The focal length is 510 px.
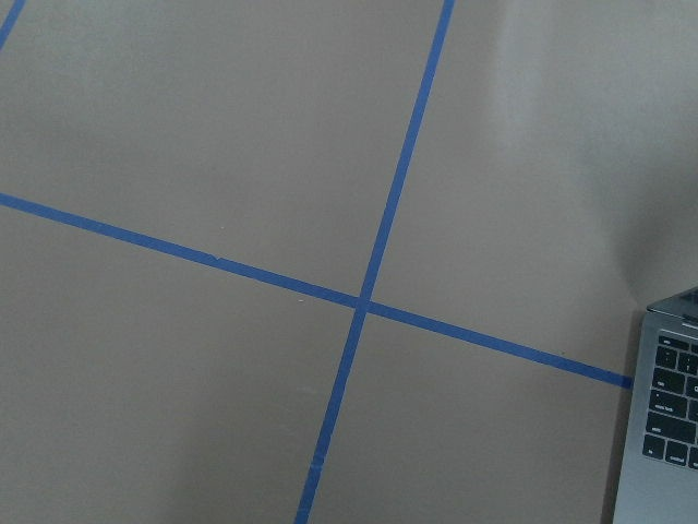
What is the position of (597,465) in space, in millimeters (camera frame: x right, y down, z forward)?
(204, 166, 416)

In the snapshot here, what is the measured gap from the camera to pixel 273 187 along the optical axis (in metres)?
0.46

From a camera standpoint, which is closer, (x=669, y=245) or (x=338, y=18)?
(x=669, y=245)

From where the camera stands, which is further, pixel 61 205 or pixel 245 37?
pixel 245 37

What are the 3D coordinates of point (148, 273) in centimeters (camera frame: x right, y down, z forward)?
(-17.4, 0.8, 44.1)

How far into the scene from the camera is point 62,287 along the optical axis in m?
0.44

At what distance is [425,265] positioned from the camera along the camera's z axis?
449 mm

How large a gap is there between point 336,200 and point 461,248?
0.12 metres

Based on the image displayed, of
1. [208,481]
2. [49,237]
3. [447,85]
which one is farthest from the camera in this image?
[447,85]

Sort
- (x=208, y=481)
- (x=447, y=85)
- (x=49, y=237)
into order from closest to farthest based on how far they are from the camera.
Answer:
(x=208, y=481), (x=49, y=237), (x=447, y=85)

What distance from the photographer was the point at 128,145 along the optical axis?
18.34 inches

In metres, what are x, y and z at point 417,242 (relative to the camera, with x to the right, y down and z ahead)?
(0.061, -0.019, 0.453)

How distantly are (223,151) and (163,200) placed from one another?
7.0 centimetres

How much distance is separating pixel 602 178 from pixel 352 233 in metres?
0.24

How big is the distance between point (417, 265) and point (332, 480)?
19.3 cm

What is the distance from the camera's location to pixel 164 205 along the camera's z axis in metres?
0.46

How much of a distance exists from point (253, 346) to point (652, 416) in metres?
0.34

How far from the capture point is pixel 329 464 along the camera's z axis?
1.349ft

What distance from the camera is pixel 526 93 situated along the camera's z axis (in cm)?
48.8

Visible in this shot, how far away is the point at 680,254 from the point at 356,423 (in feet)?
1.07

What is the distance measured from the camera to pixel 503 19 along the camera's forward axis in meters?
0.51

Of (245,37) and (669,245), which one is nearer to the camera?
(669,245)

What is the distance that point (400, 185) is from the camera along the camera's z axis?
1.524 ft
